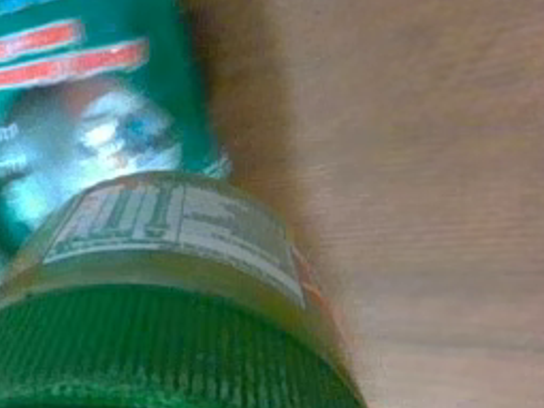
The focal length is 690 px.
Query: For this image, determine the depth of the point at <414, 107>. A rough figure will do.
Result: 8 inches
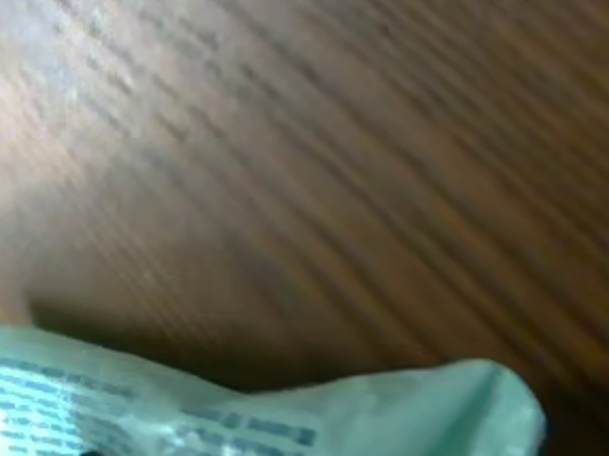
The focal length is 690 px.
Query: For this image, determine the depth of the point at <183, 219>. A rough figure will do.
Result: 4 inches
